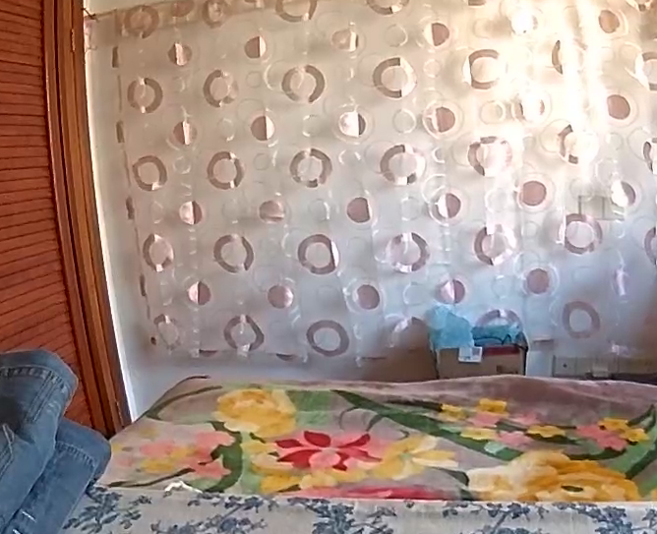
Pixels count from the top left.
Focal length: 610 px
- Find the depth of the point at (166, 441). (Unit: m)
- about 1.20 metres
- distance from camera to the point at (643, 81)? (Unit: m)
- about 1.82 metres
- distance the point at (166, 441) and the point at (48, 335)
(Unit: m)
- about 0.35 metres
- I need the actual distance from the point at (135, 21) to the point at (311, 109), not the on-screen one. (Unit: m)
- about 0.80 metres
